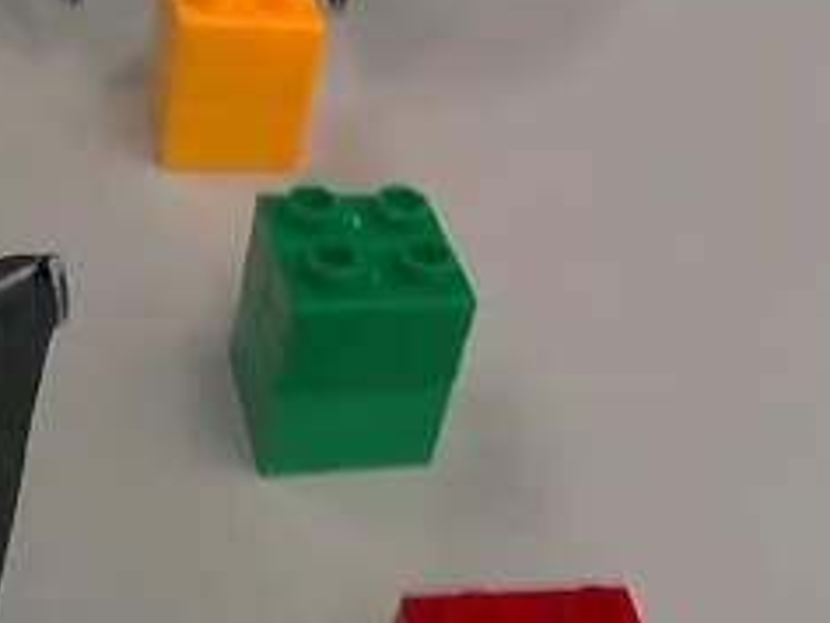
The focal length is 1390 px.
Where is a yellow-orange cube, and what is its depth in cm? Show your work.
Pixel: (236, 15)
Opposite edges: (155, 52), (320, 61)
Apparent size = √((320 − 155)² + (61 − 52)²) = 165 px
Real size ≈ 3.4 cm
Distance = focal length × real size ÷ apparent size = 1390 × 3.4 ÷ 165 = 28.6 cm
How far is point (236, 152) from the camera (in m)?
0.300
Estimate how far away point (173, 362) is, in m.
0.251
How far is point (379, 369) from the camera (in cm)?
22.6
